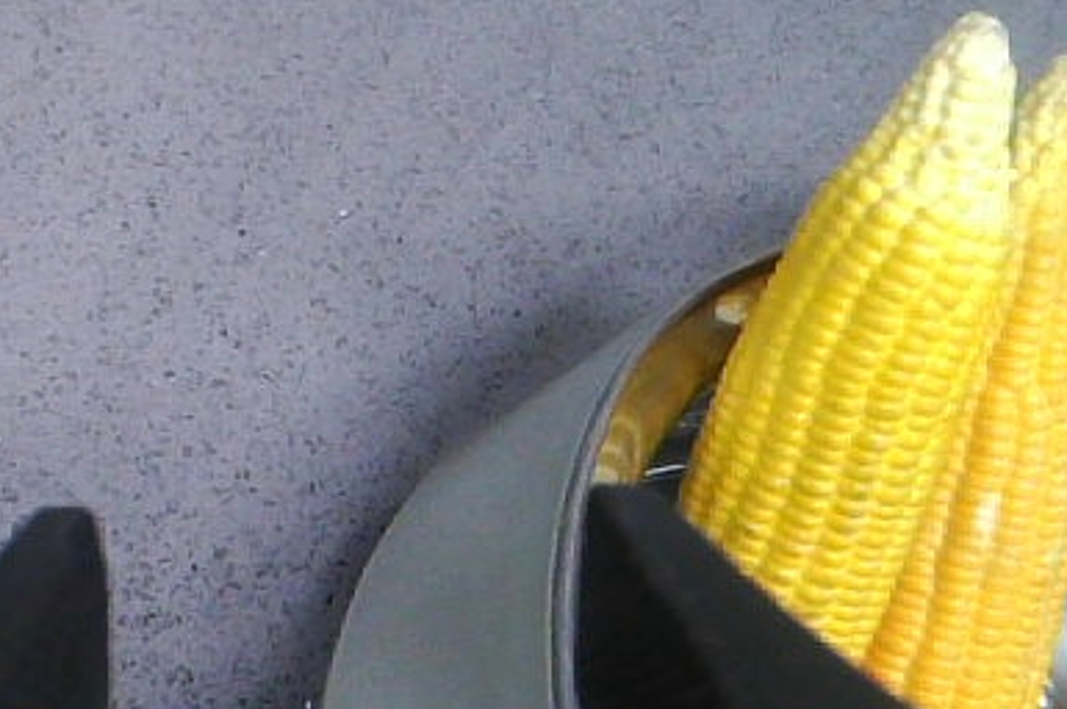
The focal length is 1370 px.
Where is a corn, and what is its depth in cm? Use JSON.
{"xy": [843, 405], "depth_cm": 26.8}
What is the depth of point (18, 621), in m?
0.093
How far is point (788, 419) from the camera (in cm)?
27.4
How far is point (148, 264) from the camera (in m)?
0.415
